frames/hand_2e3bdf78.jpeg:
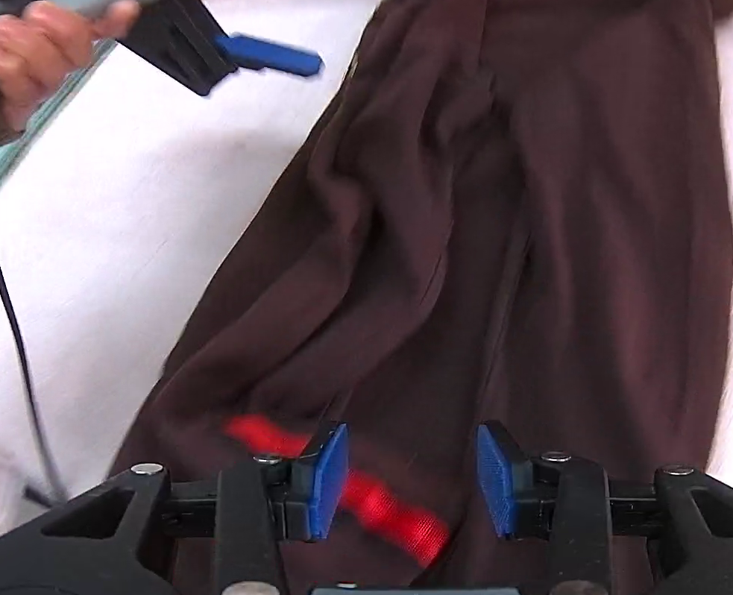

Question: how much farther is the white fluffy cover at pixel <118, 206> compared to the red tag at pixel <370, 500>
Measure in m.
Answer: 0.157

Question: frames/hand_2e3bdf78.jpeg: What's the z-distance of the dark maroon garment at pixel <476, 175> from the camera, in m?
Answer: 0.248

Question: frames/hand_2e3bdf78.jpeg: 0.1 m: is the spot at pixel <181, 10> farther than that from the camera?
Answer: yes

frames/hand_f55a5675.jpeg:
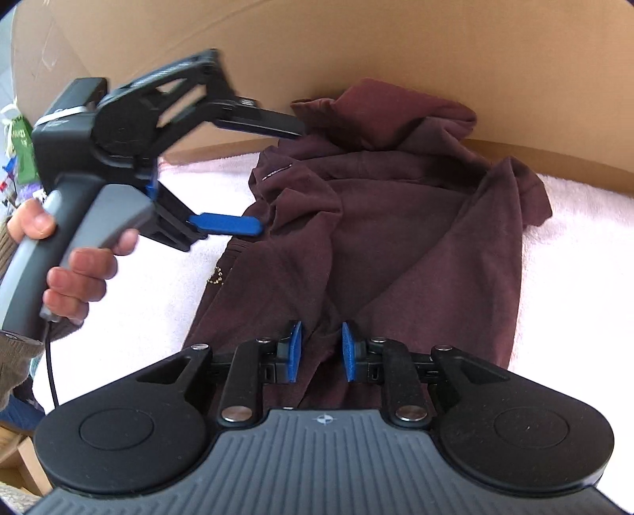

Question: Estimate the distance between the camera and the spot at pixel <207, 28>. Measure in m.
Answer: 0.208

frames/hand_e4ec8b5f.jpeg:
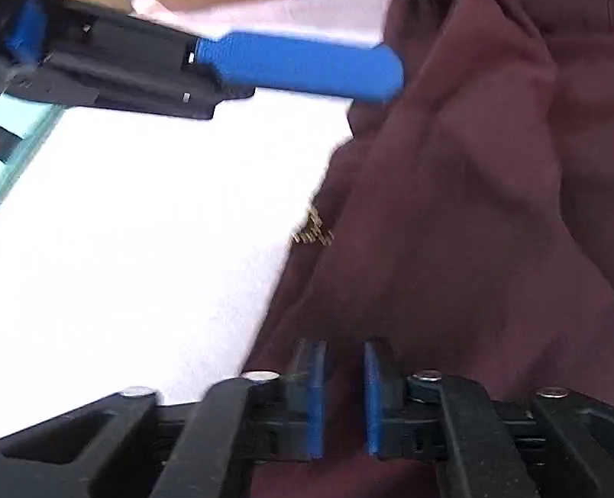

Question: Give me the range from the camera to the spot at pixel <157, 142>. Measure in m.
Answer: 0.379

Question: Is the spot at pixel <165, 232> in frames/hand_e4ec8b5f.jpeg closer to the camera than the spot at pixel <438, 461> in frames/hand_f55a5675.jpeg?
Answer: no

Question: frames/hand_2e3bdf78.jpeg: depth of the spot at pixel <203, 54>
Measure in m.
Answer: 0.248

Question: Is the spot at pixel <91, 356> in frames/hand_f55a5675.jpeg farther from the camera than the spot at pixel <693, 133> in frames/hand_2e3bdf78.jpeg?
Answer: yes

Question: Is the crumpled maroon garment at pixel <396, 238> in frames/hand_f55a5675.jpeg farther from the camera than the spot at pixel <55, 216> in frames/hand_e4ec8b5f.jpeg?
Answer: no

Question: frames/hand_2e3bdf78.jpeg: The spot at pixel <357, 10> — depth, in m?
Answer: 0.385

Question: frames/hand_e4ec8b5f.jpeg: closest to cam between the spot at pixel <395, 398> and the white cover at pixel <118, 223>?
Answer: spot at pixel <395, 398>

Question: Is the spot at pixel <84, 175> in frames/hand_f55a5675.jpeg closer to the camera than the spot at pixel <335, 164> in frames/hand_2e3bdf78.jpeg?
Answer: yes

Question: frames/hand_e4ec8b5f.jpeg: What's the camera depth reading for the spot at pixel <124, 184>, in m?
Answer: 0.376

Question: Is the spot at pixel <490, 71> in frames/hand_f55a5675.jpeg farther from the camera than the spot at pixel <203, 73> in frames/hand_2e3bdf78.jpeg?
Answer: no

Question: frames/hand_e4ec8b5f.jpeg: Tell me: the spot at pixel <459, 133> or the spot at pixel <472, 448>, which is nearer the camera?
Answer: spot at pixel <472, 448>

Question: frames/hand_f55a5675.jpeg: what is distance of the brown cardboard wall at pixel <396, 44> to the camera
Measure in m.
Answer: 0.185

